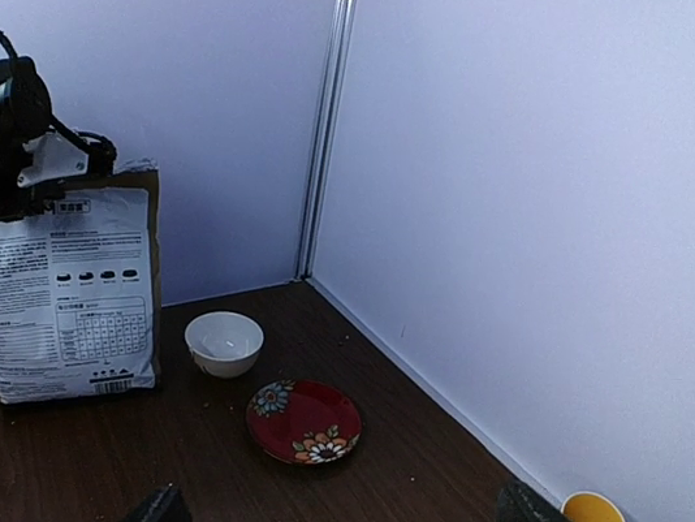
Input: The surface at (454, 17) is how far from the surface at (227, 228), in millimeters? Digits only.
Output: 558
Input: distance camera the surface at (454, 17)
Report lengths in millimeters. Digits only.
Output: 581
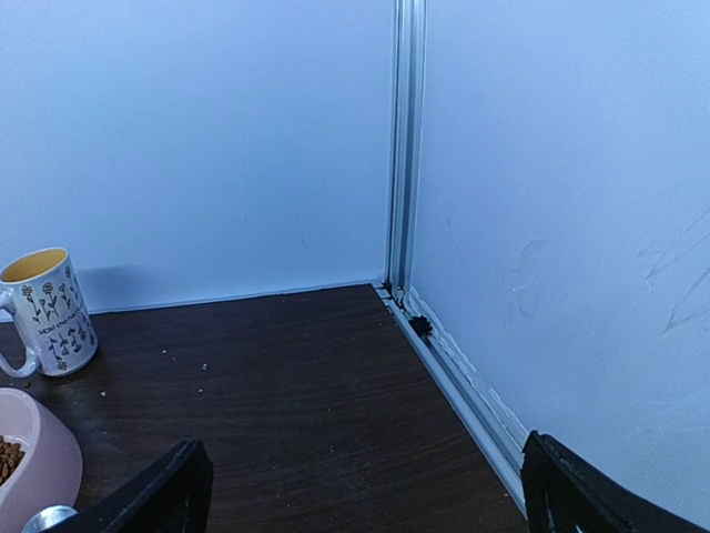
Input: The surface at (313, 485) is how far from the surface at (417, 251), in millimeters? Digits only.
Output: 343
Input: distance camera the surface at (366, 438)
Report lengths in millimeters. Digits only.
Output: 285
